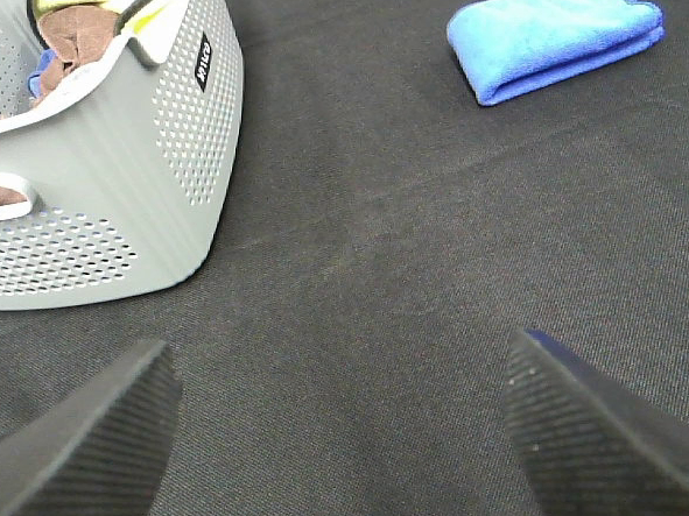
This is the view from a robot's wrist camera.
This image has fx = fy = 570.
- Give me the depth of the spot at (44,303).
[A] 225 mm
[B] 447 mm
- B
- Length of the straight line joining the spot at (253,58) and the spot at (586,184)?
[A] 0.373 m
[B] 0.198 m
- A
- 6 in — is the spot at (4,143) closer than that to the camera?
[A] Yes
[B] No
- B
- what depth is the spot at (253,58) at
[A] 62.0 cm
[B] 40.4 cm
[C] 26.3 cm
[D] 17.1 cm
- A
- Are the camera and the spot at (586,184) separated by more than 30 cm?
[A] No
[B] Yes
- B
